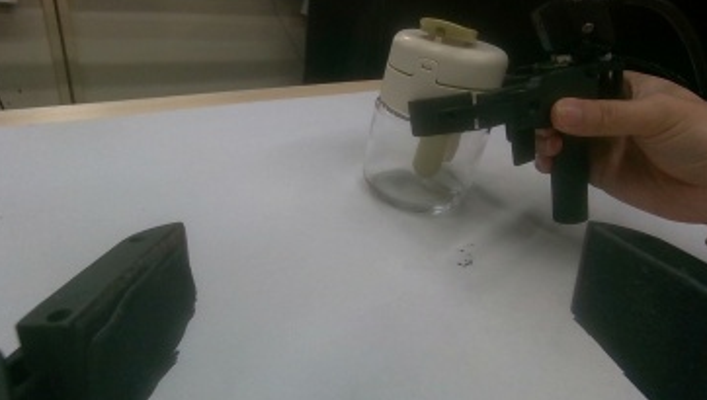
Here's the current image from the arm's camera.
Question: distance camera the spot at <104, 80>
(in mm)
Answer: Its depth is about 1376 millimetres.

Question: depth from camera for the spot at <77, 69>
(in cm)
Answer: 130.2 centimetres, roughly.

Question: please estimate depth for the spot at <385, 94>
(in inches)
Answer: Roughly 11.4 inches from the viewpoint.

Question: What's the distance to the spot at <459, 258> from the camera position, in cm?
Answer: Its depth is about 27.3 centimetres.

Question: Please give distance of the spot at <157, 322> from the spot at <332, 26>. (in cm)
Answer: approx 156.4 centimetres

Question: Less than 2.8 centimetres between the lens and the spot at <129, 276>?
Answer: no

